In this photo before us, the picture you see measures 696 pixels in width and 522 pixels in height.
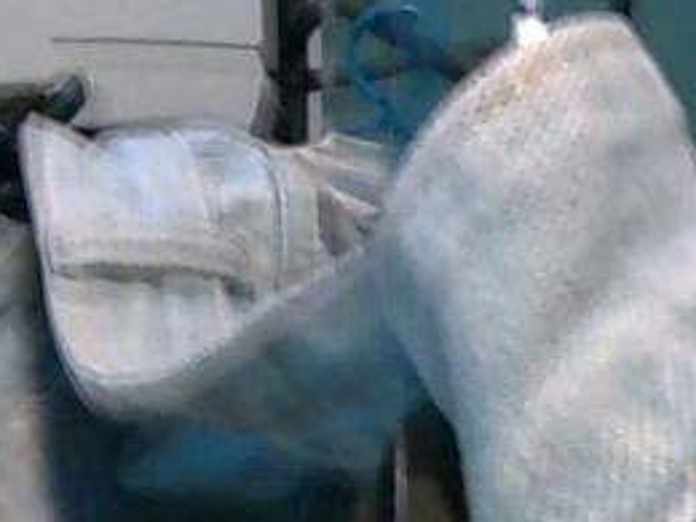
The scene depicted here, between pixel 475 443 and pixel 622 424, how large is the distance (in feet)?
0.036

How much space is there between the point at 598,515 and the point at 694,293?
2.1cm

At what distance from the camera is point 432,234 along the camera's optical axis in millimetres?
90

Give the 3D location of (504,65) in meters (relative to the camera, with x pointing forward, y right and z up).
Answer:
(0.093, 0.014, 0.017)

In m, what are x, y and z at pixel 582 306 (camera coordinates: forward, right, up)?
(0.084, 0.019, -0.004)

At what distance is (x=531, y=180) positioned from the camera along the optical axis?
8.7cm

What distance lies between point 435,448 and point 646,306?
2.0 centimetres

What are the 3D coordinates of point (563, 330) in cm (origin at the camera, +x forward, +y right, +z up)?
(8.2, 1.7, -0.5)

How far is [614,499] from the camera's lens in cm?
7.1

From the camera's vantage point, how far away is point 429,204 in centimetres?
9.0

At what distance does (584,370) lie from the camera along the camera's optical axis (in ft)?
0.256

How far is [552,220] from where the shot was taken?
0.087m

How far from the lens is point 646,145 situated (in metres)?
0.089

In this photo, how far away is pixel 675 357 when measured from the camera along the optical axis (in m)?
0.078

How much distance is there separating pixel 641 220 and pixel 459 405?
21mm

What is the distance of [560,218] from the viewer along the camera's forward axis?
0.284ft
